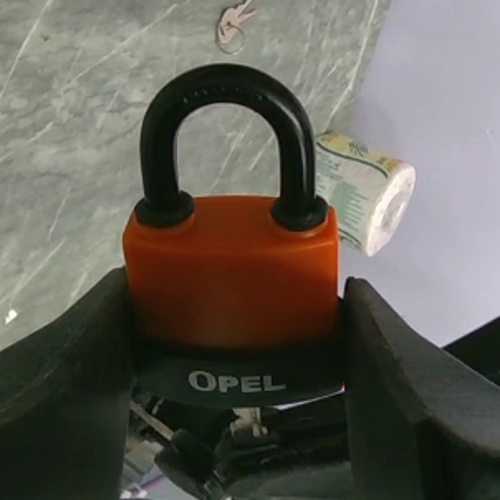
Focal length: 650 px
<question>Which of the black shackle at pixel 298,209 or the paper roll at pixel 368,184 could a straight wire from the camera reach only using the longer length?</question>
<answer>the paper roll</answer>
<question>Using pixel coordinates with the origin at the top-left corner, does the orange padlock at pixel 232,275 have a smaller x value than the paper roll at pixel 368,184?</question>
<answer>yes</answer>
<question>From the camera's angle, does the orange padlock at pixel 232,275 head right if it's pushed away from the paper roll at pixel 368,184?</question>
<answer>no</answer>
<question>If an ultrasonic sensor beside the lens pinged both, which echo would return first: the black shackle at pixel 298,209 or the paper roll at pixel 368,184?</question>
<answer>the black shackle</answer>
